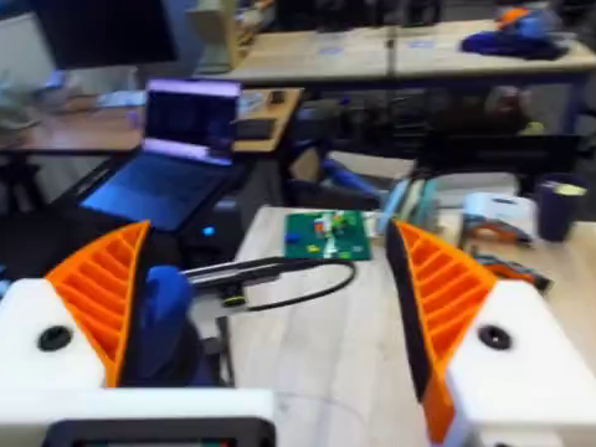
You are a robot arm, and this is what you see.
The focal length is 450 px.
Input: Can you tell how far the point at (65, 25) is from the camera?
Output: 1.877 m
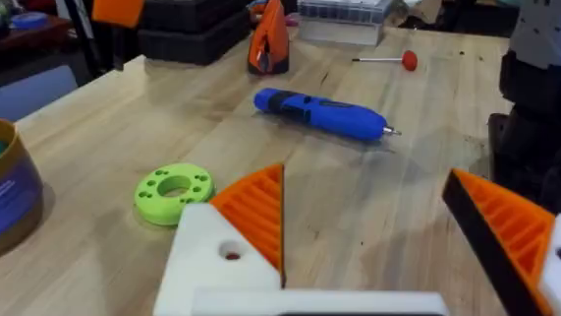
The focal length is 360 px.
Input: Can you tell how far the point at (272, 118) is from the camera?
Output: 0.563 m
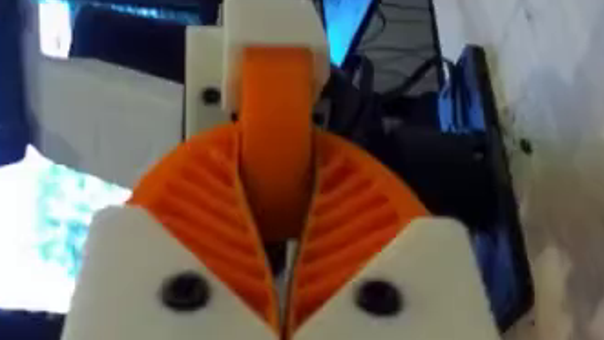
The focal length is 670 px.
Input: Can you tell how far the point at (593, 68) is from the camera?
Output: 0.341 m
